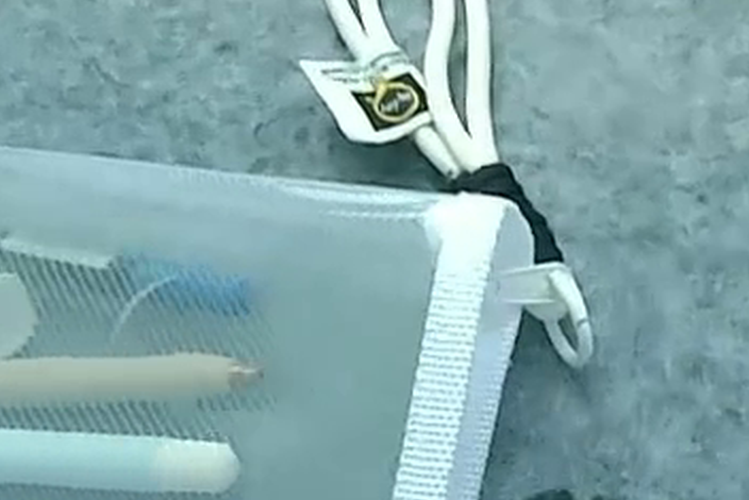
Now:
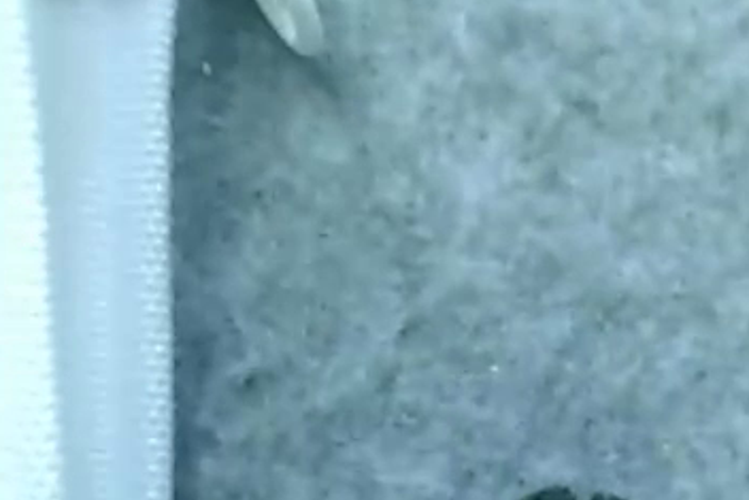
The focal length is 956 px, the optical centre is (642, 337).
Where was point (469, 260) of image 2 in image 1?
[651, 495]
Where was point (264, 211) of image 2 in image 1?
[530, 450]
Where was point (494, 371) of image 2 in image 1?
out of view
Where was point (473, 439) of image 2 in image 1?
out of view
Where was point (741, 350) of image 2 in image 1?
out of view
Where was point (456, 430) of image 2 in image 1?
out of view
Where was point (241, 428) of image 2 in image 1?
out of view
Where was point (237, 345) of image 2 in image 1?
out of view
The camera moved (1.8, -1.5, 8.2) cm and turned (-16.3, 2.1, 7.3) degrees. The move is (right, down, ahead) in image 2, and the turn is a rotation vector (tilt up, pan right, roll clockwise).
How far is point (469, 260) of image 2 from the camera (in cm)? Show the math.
Same point in image 1: (651, 495)
Lens distortion: small
Without the rotation = (651, 495) rotated by (16.3, -2.1, -7.3) degrees = (618, 222)
Shift in x = 618 - 469 = 149 px
Pixels from centre = 618 - 642 = -24 px
Depth = (focal length * move right - pixels from centre * move ahead) / shift = (956 * 1.8 - (-24) * 8.2) / 149 = (1720.8 - (-196.8)) / 149 = 1917.6 / 149 = 12.9 cm
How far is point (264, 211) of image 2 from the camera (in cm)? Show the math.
Same point in image 1: (530, 450)
Lens distortion: small
Without the rotation = (530, 450) rotated by (16.3, -2.1, -7.3) degrees = (491, 192)
Shift in x = 491 - 264 = 227 px
Pixels from centre = 491 - 642 = -151 px
Depth = (focal length * move right - pixels from centre * move ahead) / shift = (956 * 1.8 - (-151) * 8.2) / 227 = (1720.8 - (-1238.2)) / 227 = 2959 / 227 = 13.0 cm
